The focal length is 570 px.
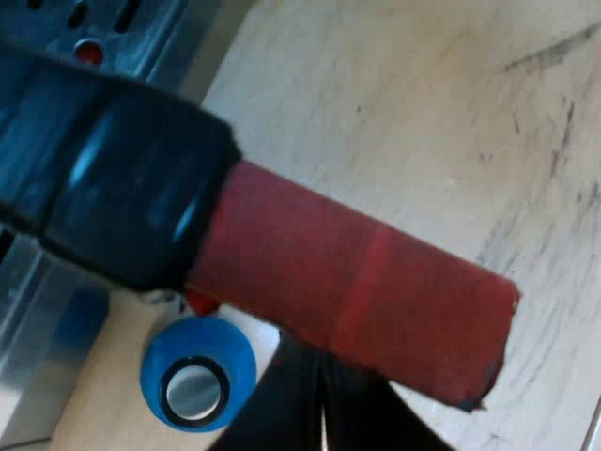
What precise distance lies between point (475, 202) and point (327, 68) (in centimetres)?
10.2

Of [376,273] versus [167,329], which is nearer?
[376,273]

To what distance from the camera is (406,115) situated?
0.292m

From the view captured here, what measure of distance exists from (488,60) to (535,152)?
55mm

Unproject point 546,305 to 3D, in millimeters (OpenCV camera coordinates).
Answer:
(121, 34, 292)

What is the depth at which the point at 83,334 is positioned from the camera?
22.8 centimetres

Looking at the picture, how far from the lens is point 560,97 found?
0.308 metres

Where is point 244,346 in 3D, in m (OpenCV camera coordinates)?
(-0.028, 0.047, 0.252)

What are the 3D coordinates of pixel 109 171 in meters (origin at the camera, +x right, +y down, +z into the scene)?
(-0.025, -0.008, 0.071)

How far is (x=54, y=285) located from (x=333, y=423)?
0.140 metres

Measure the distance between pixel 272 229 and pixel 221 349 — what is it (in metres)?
0.178

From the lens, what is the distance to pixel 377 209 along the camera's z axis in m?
0.283

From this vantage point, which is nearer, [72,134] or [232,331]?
[72,134]

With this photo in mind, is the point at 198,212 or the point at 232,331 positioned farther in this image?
the point at 232,331

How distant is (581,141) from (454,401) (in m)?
0.270

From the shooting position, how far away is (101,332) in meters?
0.254

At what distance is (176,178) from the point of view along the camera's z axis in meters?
0.072

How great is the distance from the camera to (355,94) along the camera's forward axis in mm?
289

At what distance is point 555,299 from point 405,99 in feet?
0.420

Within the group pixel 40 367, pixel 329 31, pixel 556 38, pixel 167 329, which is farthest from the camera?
pixel 556 38

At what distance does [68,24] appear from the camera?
0.212m

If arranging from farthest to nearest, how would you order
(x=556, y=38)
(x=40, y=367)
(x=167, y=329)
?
1. (x=556, y=38)
2. (x=167, y=329)
3. (x=40, y=367)

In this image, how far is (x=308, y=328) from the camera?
78 millimetres
